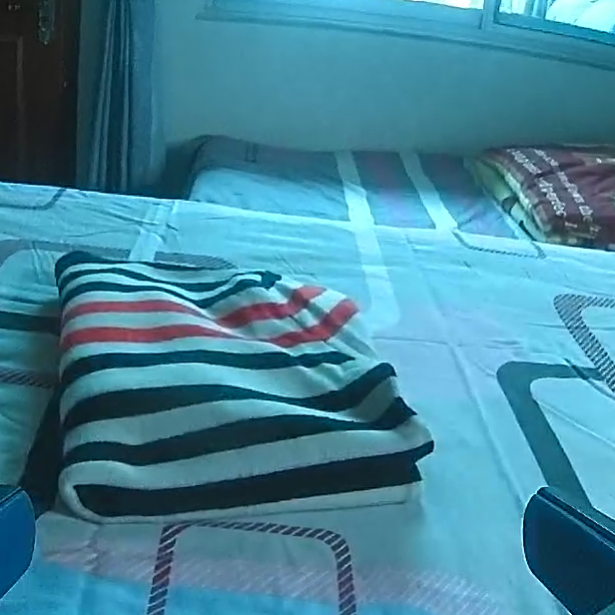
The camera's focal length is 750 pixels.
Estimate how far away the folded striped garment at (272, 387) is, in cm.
47.6
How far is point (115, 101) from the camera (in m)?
2.00
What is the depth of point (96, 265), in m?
0.59
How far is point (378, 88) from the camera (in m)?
2.17
